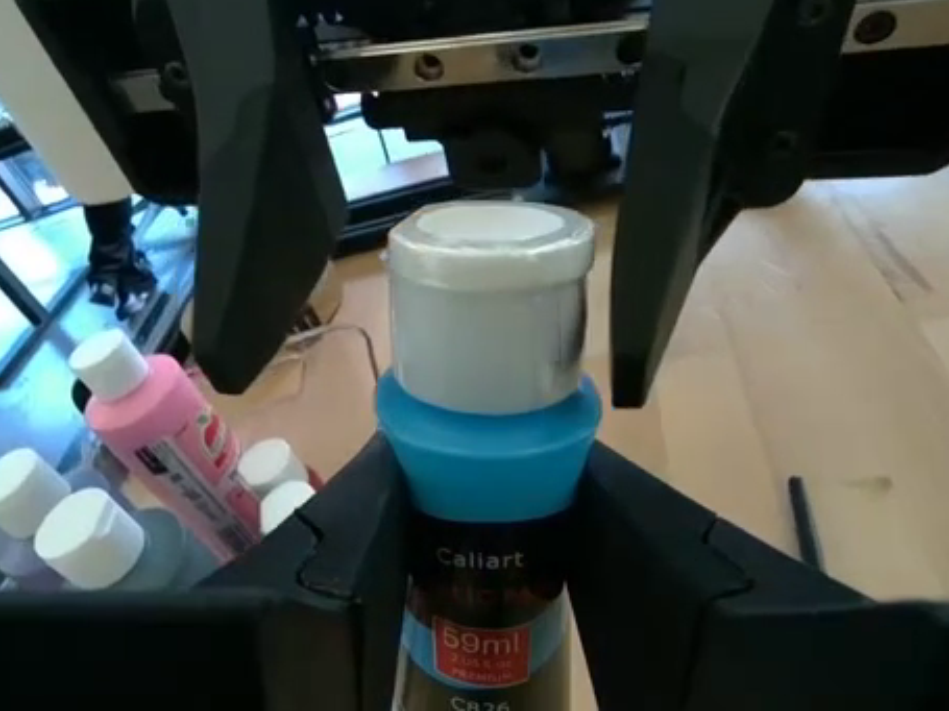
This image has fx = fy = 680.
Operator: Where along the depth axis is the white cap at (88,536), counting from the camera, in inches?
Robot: 8.5 inches
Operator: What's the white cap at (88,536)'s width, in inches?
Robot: 1.3 inches
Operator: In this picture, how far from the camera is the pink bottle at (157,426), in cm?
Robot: 31.0 centimetres
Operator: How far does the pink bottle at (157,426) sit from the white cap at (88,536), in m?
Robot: 0.099 metres
